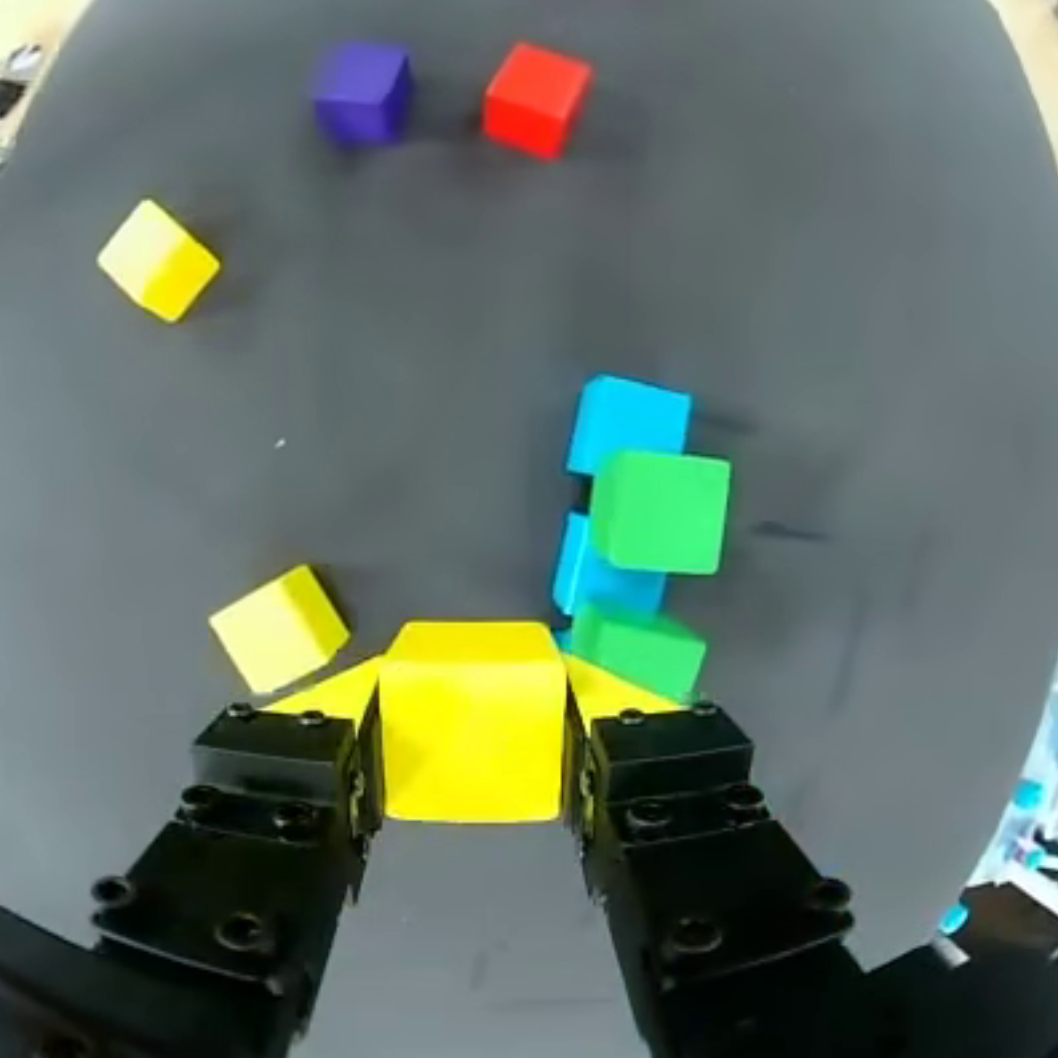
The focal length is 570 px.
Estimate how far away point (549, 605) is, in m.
0.19
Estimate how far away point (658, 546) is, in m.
0.13
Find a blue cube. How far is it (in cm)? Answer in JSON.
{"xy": [621, 412], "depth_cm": 16.2}
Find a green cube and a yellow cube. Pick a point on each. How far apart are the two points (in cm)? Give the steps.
Green cube: pixel (655, 511), depth ~ 13.4 cm
Yellow cube: pixel (150, 257), depth ~ 16.2 cm
Offset in the image plane ~ 17.9 cm
Depth offset = 16.2 - 13.4 = 2.8 cm
Total distance = sqrt(offset in the image plane**2 + depth offset**2) = sqrt(17.9**2 + 2.8**2) = 18.1 cm
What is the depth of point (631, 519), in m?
0.13
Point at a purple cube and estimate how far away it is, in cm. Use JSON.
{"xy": [364, 89], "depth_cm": 16.5}
